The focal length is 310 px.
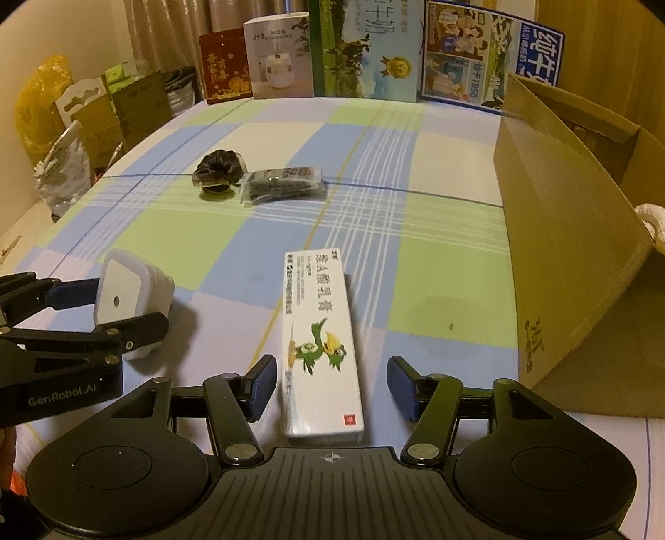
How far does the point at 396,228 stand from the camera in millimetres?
268

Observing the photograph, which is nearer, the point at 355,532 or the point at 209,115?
the point at 355,532

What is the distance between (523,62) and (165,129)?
71.4cm

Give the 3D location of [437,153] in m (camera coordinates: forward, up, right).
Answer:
(0.364, 0.175, 0.138)

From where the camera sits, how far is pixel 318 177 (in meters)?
0.30

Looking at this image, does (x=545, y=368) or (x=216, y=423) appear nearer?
(x=216, y=423)

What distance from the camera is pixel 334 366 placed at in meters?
0.15

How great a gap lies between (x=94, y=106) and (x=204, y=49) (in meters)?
0.74

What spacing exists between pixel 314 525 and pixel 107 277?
0.684 feet

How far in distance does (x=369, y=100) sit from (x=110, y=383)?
59.9 centimetres

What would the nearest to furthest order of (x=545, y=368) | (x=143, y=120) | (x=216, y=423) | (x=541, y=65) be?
(x=216, y=423)
(x=545, y=368)
(x=541, y=65)
(x=143, y=120)

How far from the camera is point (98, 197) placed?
355 mm

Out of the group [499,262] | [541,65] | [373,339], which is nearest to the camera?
[373,339]

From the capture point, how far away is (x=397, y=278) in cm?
22.9

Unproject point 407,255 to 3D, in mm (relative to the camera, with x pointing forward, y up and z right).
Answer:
(245, 26, 61)

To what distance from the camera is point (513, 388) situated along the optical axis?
0.08 meters

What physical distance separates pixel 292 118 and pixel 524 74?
0.46m

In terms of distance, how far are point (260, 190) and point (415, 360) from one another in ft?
0.73

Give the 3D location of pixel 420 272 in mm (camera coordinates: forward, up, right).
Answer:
(232, 11, 68)

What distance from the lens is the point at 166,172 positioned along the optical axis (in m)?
0.38

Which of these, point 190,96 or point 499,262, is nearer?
point 499,262

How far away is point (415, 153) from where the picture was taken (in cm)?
36.3

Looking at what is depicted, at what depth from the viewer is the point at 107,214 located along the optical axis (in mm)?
319
